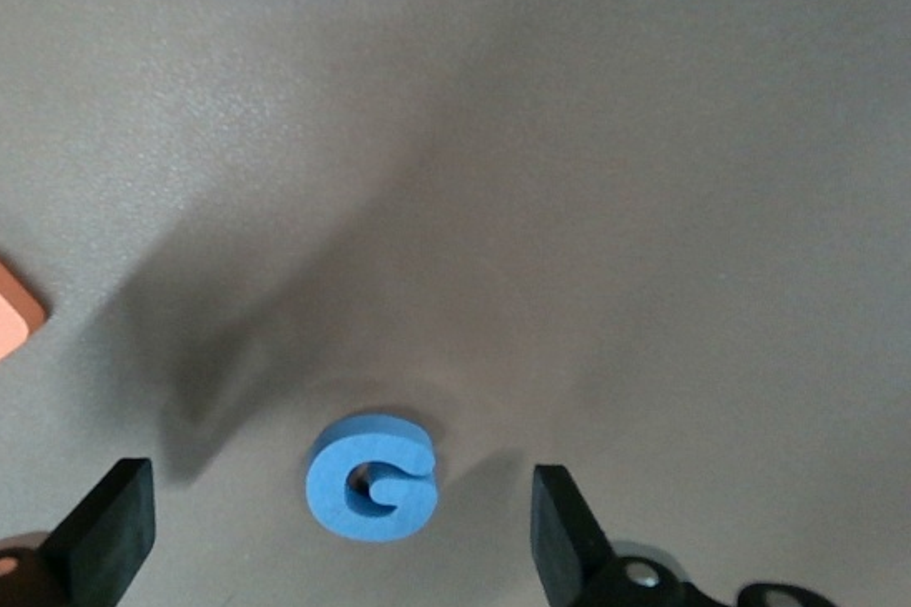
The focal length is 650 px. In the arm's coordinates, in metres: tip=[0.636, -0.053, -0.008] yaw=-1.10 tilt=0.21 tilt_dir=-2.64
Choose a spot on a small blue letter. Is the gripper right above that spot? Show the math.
Small blue letter: pixel (384, 506)
Where the gripper would land: (343, 495)
Offset right in the image ≈ 0.010 m
Offset up in the image ≈ 0.000 m
Image right, in the arm's axes = (cos(yaw), sin(yaw)) = (cos(-1.10), sin(-1.10)) = (0.454, -0.891)
Image up, in the arm's axes = (-sin(yaw), cos(yaw)) = (0.891, 0.454)
Move = offset right × image right + offset up × image up = 0.010 × (0.454, -0.891) + 0.000 × (0.891, 0.454) = (0.005, -0.009) m
New position = tip + move = (0.636, -0.053) + (0.005, -0.009) = (0.641, -0.062) m
Length of the move = √(0.005² + (-0.009)²) = 0.010 m
Lined up (within 0.02 m)? 0.010 < 0.02, so yes
